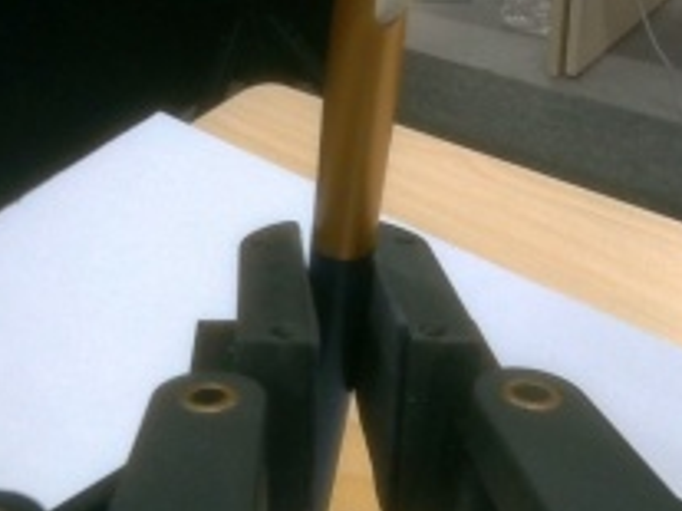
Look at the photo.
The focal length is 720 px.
Operator: distance camera the surface at (44, 271)
(in cm) No need to be exact. Tell me briefly.
Robot: Somewhere near 40 cm.
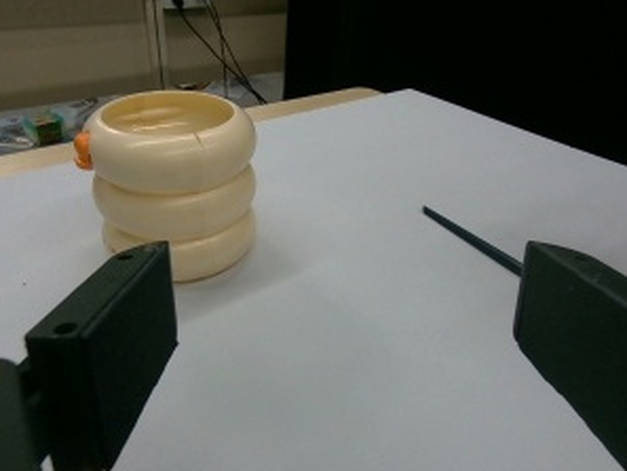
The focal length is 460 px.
Operator: distance camera the surface at (235, 387)
(in cm) No need to be exact. Tell me briefly.
Robot: Somewhere near 23 cm.
